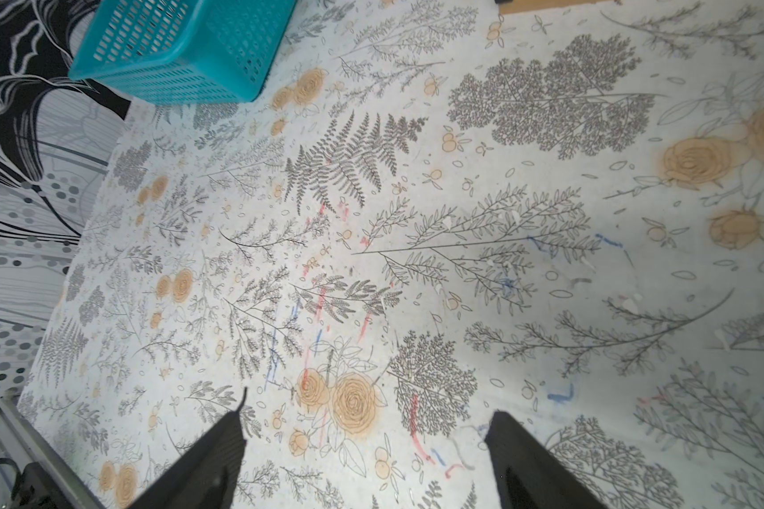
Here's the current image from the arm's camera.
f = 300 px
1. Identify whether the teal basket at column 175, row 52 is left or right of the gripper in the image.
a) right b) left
b
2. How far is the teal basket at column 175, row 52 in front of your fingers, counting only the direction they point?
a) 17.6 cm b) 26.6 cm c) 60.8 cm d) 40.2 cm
b
